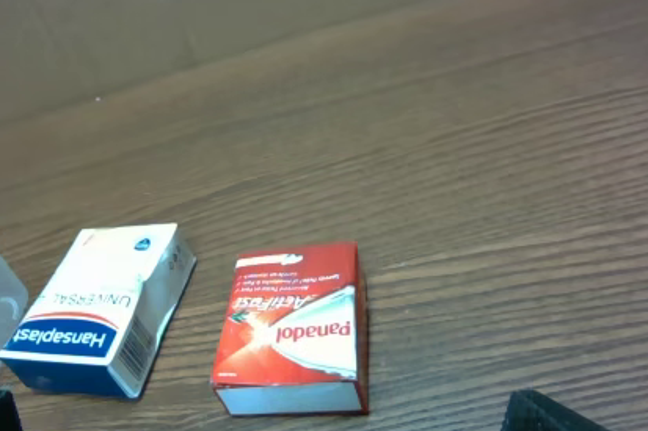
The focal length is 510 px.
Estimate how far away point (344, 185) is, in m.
0.37
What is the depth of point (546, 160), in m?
0.33
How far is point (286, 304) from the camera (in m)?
0.26
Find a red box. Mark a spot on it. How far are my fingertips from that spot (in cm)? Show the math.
Where the fingertips would meet: pixel (251, 419), depth ≈ 9.5 cm
Red box: pixel (291, 369), depth ≈ 23.5 cm
Ahead = object depth - fingertip depth = 23.5 - 9.5 = 14.0 cm
Right of the fingertips ≈ 1.8 cm
Down from the fingertips ≈ 2.8 cm
Distance = √(ahead² + right² + down²) = √(14.0² + 1.8² + 2.8²) = 14.4 cm
